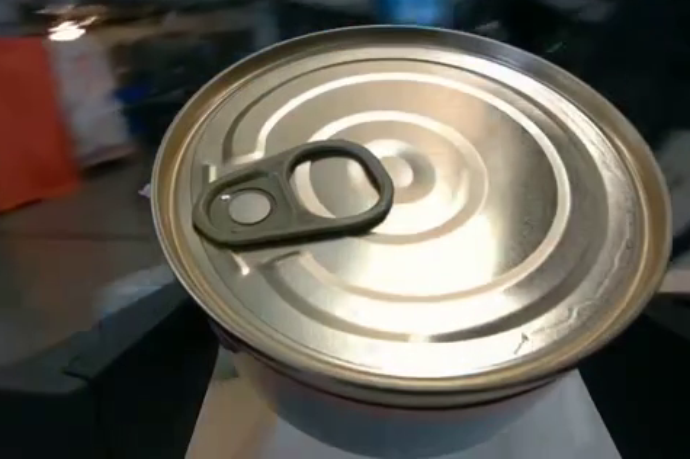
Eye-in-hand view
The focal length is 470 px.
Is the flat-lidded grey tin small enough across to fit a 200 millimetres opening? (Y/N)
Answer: Y
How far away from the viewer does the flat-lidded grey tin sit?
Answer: Approx. 65 millimetres
